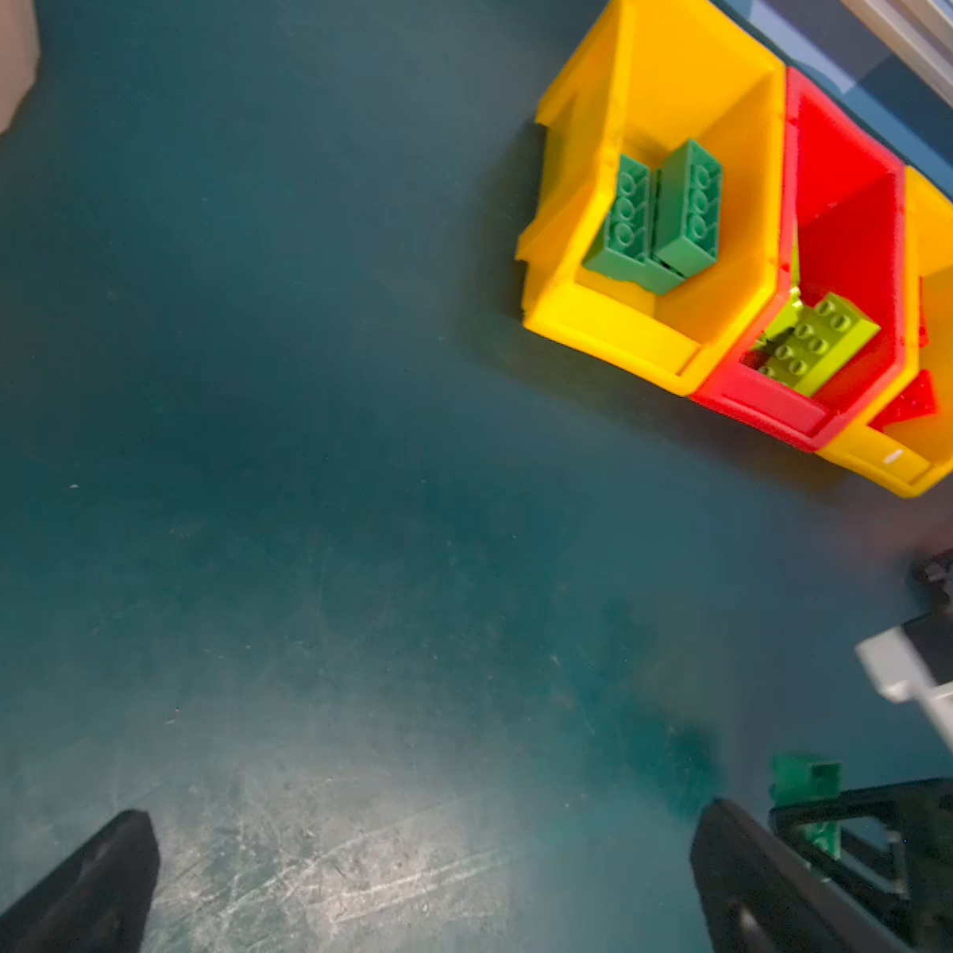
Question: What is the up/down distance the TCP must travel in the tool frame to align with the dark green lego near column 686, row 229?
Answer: 8.3 cm up.

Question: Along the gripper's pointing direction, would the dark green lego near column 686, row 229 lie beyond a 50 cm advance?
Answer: Nope

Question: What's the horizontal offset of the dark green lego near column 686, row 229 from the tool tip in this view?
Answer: My estimate is 15.8 cm right.

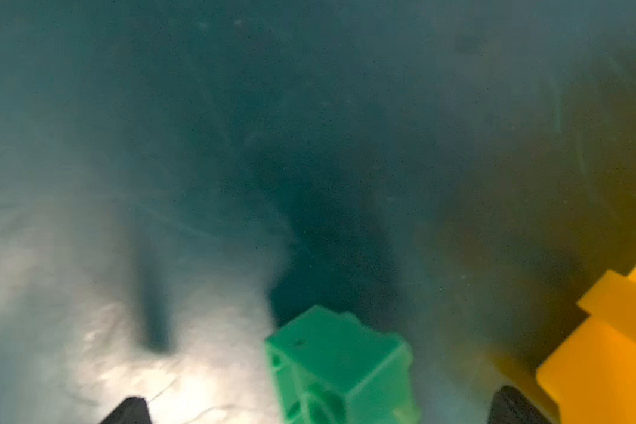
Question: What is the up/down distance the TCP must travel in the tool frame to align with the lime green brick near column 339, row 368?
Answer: 0.8 cm up.

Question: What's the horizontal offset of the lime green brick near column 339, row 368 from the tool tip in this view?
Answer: My estimate is 0.6 cm right.

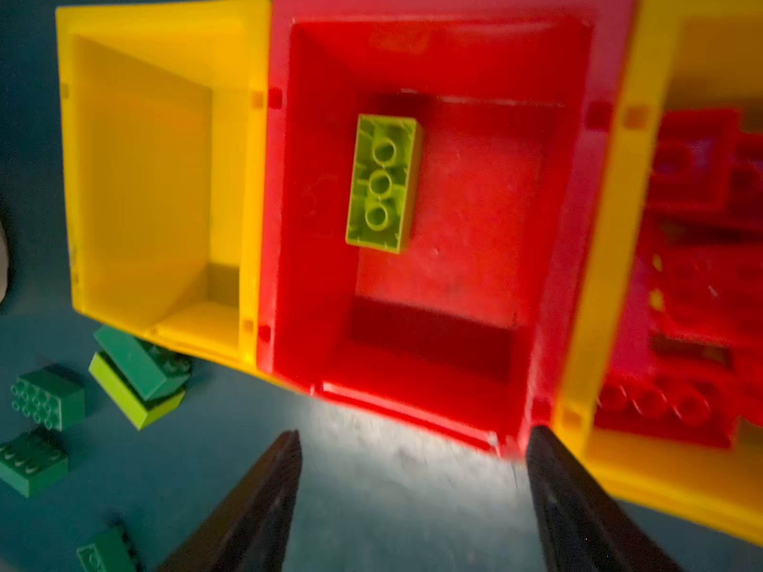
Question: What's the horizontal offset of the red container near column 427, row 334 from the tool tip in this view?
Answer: My estimate is 1.8 cm right.

